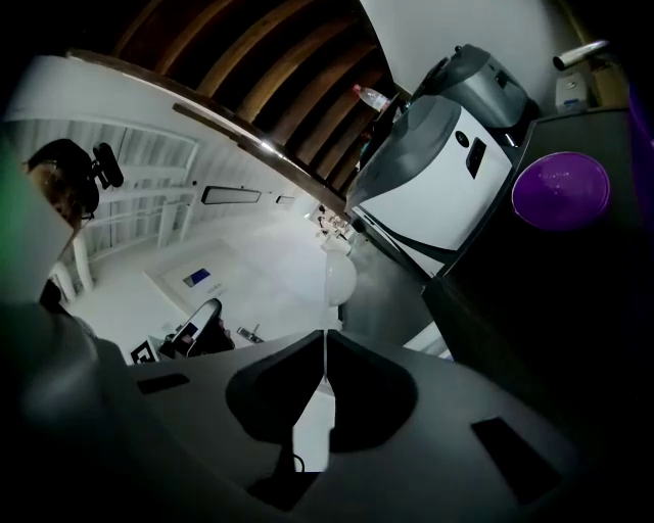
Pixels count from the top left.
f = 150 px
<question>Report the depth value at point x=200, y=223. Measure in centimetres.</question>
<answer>186.1 cm.</answer>
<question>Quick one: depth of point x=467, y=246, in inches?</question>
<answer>8.6 in.</answer>
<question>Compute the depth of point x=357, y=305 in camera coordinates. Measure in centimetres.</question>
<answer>211.2 cm.</answer>
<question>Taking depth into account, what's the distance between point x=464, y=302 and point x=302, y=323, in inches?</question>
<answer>68.9 in.</answer>
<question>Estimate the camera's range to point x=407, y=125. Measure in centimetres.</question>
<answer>29.1 cm.</answer>
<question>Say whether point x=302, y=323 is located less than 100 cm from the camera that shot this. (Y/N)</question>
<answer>N.</answer>
